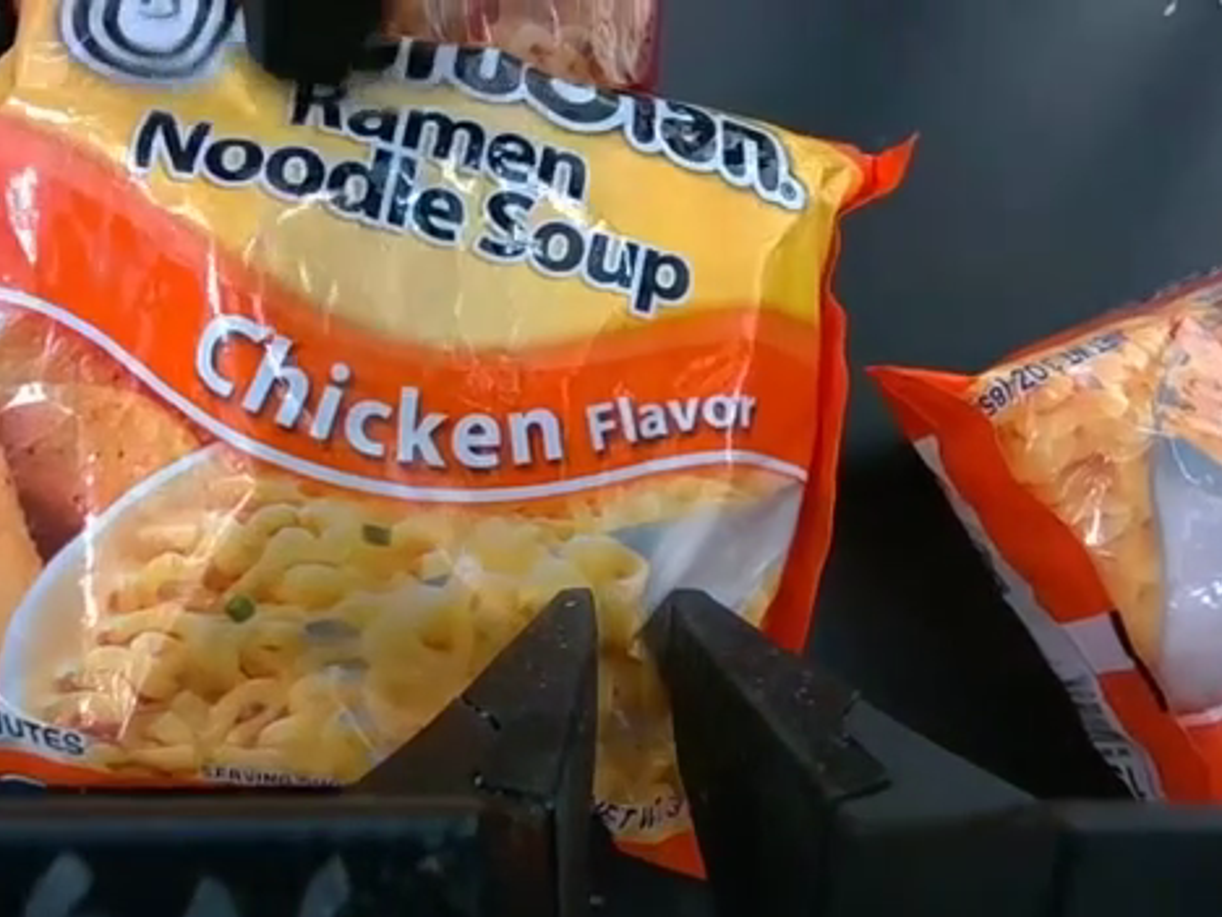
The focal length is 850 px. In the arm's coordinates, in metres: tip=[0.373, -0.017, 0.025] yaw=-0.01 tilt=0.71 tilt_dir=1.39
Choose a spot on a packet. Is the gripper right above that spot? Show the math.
Packet: at (1155, 458)
Spot straight below the gripper: (633, 625)
Offset right in the picture ≈ 0.074 m
Offset up in the picture ≈ 0.024 m
Picture right, in the arm's axes = (cos(yaw), sin(yaw)) = (cos(-0.01), sin(-0.01)) = (1.000, -0.010)
Picture up, in the arm's axes = (-sin(yaw), cos(yaw)) = (0.010, 1.000)
Move = offset right × picture right + offset up × picture up = 0.074 × (1.000, -0.010) + 0.024 × (0.010, 1.000) = (0.074, 0.023) m
Target = tip + move = (0.373, -0.017) + (0.074, 0.023) = (0.447, 0.006) m
Distance to move = √(0.074² + 0.023²) = 0.077 m
Lined up (within 0.02 m)? 0.077 ≥ 0.02, so no
